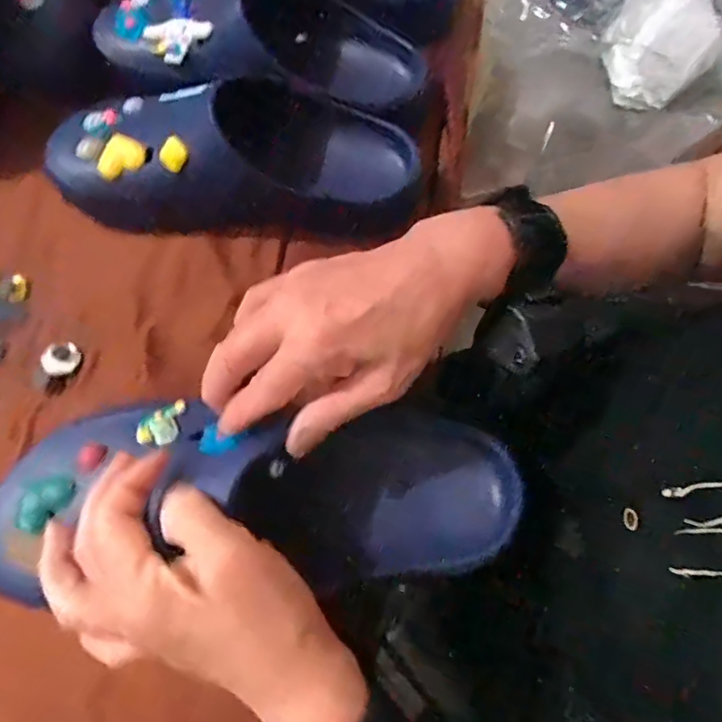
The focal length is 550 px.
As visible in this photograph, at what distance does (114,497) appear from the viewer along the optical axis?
25.4 cm

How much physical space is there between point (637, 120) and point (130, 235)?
1129mm

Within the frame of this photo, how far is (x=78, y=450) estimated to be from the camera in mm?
317

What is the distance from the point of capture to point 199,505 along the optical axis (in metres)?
0.24

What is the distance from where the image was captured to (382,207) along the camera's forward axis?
42.8cm

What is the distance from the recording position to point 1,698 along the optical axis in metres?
0.34

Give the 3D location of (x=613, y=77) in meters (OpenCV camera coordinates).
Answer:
(0.534, -0.599, 1.123)

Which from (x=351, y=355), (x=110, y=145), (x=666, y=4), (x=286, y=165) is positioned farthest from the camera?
(x=666, y=4)

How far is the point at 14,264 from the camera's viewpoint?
16.18 inches

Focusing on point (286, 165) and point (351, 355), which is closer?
point (351, 355)

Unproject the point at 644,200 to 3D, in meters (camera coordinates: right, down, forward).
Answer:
(0.168, -0.095, 0.315)

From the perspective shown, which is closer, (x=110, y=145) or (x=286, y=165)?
(x=110, y=145)

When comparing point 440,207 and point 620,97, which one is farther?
point 620,97

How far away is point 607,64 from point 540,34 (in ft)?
0.51

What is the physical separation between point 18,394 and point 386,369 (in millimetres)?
267

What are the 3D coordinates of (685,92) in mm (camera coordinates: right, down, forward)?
(682, -565, 1110)

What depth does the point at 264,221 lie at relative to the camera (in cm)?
42.6

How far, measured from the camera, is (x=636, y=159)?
1.16 meters

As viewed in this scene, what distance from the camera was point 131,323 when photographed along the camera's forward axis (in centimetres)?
39.9

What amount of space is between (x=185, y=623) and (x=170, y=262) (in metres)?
0.27

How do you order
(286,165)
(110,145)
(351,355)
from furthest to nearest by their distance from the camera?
1. (286,165)
2. (110,145)
3. (351,355)

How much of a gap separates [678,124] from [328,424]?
4.084 feet

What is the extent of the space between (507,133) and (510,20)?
9.75 inches
